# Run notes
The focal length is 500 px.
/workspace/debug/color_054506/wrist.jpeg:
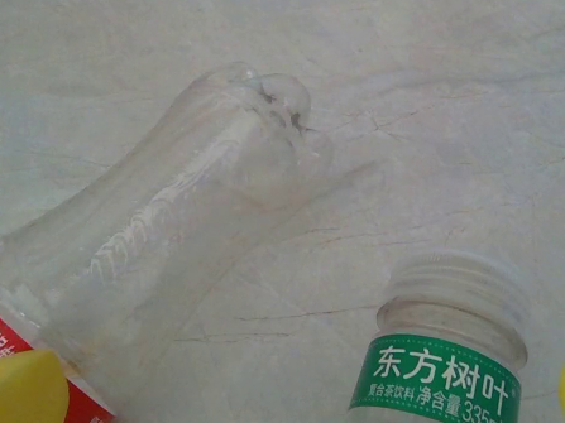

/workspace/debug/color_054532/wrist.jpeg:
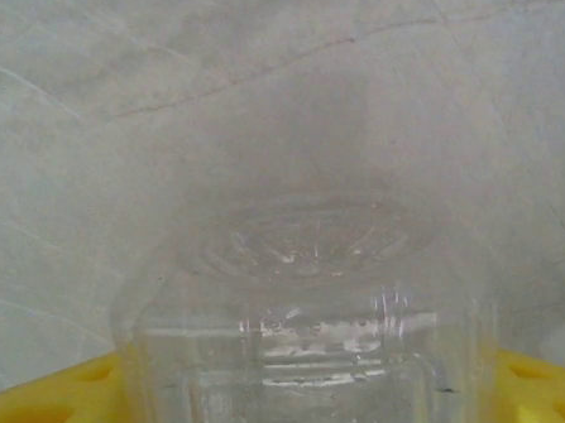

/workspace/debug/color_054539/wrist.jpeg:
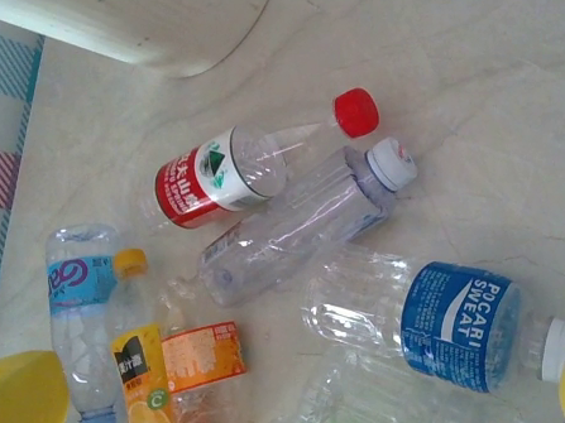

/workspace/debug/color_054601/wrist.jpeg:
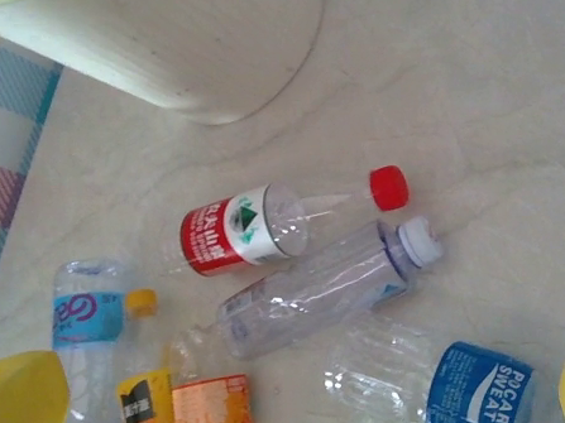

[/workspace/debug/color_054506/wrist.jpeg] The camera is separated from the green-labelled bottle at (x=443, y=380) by 112 millimetres.
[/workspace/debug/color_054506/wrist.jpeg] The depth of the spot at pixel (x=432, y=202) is 203 millimetres.
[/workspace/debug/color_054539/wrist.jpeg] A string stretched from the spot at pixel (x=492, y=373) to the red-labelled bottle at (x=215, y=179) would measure 230 millimetres.
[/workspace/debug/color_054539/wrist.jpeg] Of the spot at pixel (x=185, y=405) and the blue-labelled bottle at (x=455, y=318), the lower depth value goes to the blue-labelled bottle at (x=455, y=318).
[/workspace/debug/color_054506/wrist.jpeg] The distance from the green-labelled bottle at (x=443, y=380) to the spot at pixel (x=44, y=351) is 83 millimetres.
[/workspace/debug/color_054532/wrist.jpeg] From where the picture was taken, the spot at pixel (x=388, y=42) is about 118 millimetres away.
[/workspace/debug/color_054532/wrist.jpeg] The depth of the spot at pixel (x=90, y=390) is 76 millimetres.
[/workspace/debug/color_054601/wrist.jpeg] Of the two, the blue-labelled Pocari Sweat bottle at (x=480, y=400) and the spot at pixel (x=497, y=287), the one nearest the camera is the blue-labelled Pocari Sweat bottle at (x=480, y=400).
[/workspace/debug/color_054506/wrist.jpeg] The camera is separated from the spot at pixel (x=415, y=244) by 192 millimetres.
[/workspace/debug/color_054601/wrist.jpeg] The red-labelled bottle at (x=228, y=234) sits 402 millimetres from the camera.
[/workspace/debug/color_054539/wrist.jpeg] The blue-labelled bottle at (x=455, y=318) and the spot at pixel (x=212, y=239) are 260 millimetres apart.
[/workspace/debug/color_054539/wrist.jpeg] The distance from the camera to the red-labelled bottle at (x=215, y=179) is 379 millimetres.
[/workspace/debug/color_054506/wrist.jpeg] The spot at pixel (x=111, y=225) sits 150 millimetres from the camera.
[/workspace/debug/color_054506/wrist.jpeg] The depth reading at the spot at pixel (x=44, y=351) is 92 millimetres.
